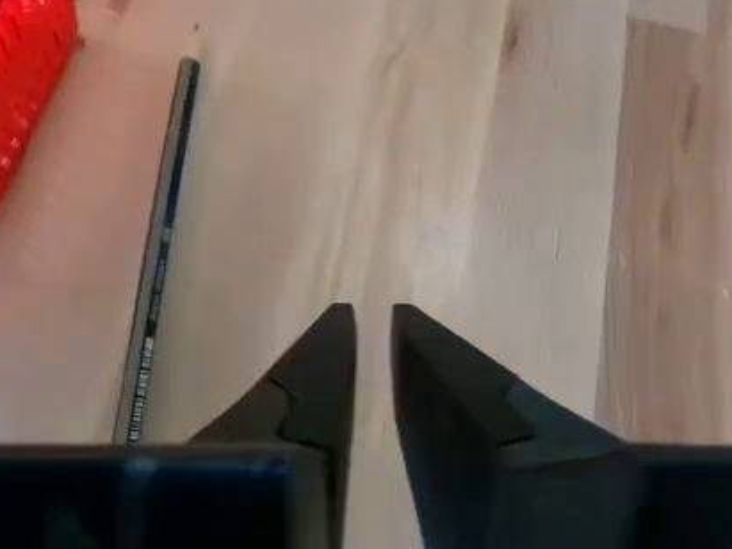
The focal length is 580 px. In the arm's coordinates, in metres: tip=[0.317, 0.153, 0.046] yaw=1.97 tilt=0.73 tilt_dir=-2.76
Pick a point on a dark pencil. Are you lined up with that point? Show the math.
Dark pencil: at (155, 255)
Spot straight below the gripper: (360, 380)
Offset right in the picture ≈ -0.062 m
Offset up in the picture ≈ 0.037 m
Picture right, in the arm's axes = (cos(yaw), sin(yaw)) = (cos(1.97), sin(1.97)) = (-0.389, 0.921)
Picture up, in the arm's axes = (-sin(yaw), cos(yaw)) = (-0.921, -0.389)
Move = offset right × picture right + offset up × picture up = -0.062 × (-0.389, 0.921) + 0.037 × (-0.921, -0.389) = (-0.010, -0.071) m
Goal = tip + move = (0.317, 0.153) + (-0.010, -0.071) = (0.307, 0.082) m
Length of the move = √((-0.010)² + (-0.071)²) = 0.072 m
Lined up (within 0.02 m)? 0.072 ≥ 0.02, so no
